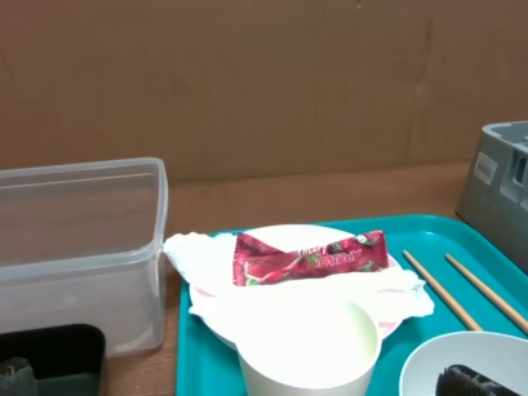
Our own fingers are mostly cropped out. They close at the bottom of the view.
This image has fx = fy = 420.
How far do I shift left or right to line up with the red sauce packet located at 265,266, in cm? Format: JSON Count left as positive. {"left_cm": -2.4}
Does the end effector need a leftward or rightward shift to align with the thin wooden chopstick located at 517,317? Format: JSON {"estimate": "right"}
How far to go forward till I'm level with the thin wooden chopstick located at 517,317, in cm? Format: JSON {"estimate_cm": 19.9}
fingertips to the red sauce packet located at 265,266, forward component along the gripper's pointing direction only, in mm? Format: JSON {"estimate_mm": 250}
